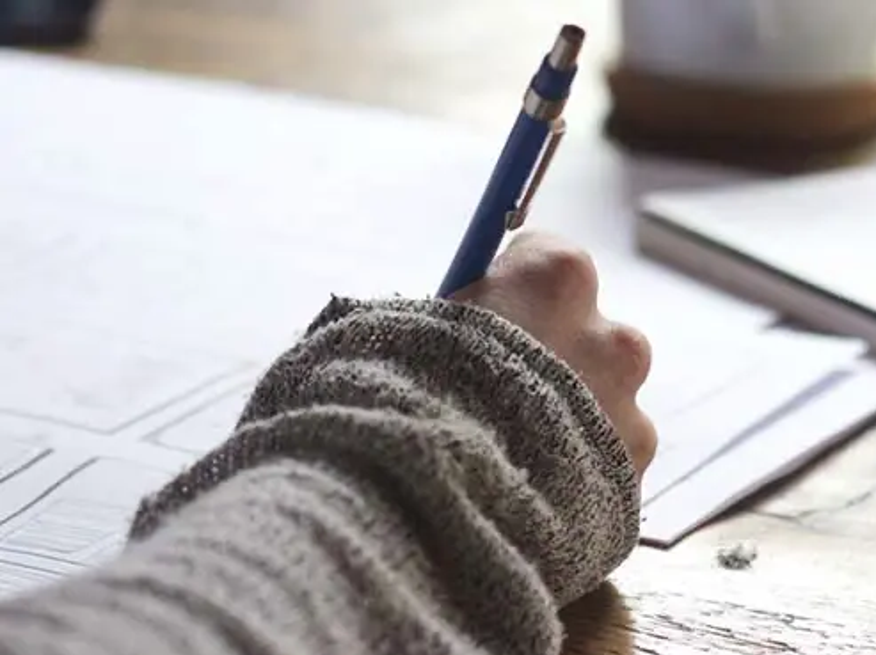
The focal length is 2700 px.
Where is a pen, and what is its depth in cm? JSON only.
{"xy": [517, 164], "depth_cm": 79.4}
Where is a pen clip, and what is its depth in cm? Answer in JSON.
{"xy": [537, 176], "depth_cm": 80.0}
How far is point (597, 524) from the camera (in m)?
0.755
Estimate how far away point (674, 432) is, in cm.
88.6
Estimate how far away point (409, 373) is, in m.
0.728
